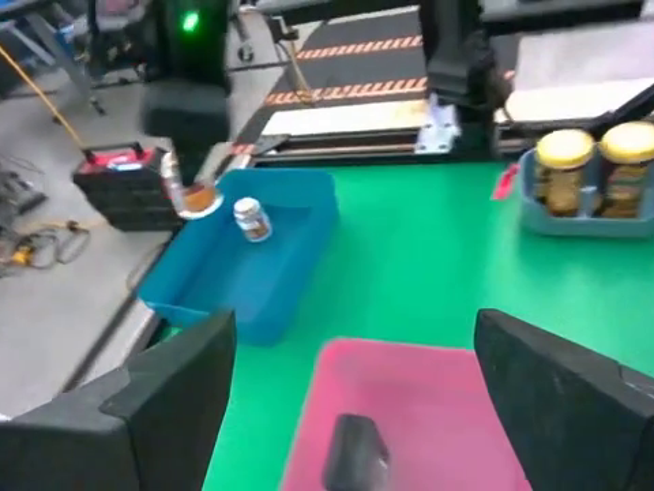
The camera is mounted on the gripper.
Prompt: Of the two, the surface at (590, 244) and the surface at (47, 157), which one is farther back?
Response: surface at (47, 157)

Prompt: Give the depth of the surface at (386, 471) relative to the camera. Give it in mm.
Response: 379

Prompt: Estimate the extra distance from the camera to the surface at (7, 207) compared with the surface at (440, 70). Give it in mm.
Response: 2282

Prompt: Which is nearer in depth, the surface at (150, 344) or the surface at (83, 311)?
Response: surface at (150, 344)

